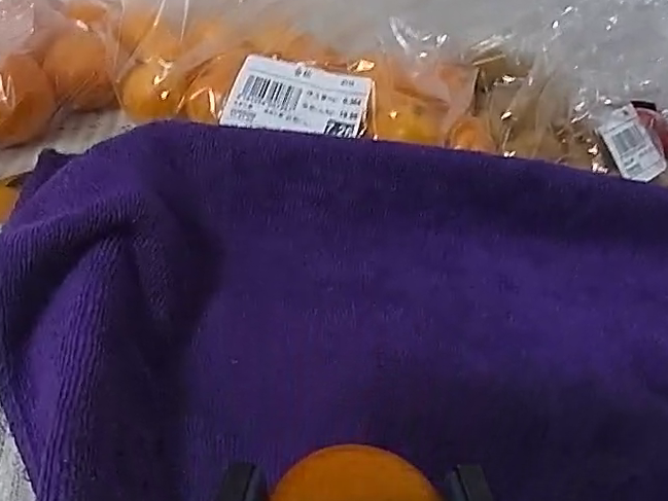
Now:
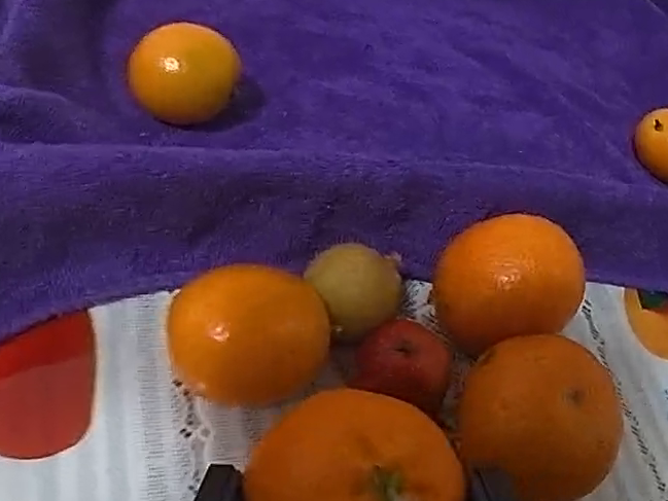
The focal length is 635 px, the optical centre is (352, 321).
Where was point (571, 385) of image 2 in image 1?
out of view
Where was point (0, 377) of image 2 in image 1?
out of view
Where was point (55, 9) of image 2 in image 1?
[103, 447]
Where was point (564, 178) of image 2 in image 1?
out of view
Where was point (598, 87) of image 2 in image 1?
out of view
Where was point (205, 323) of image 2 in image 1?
out of view
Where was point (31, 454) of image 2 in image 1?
out of view
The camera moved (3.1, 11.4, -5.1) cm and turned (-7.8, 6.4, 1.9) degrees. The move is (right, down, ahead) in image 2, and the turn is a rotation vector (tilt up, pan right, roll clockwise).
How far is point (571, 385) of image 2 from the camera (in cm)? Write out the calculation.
Match in image 1: out of view, so can't triangulate
Depth by eye: about 13.5 cm
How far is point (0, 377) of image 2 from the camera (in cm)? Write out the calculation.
Match in image 1: out of view, so can't triangulate
Depth by eye: about 13.2 cm
